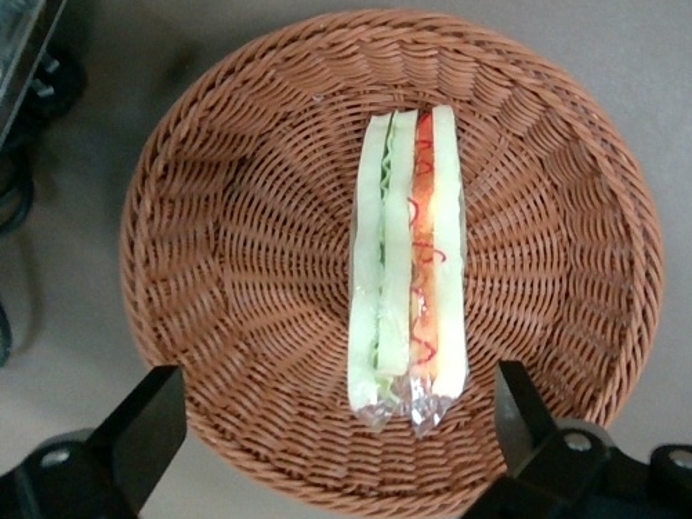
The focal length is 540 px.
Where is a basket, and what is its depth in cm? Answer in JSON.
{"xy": [216, 246], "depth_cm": 33.6}
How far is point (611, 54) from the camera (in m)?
0.305
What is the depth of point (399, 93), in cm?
30.3
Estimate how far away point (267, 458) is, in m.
0.326
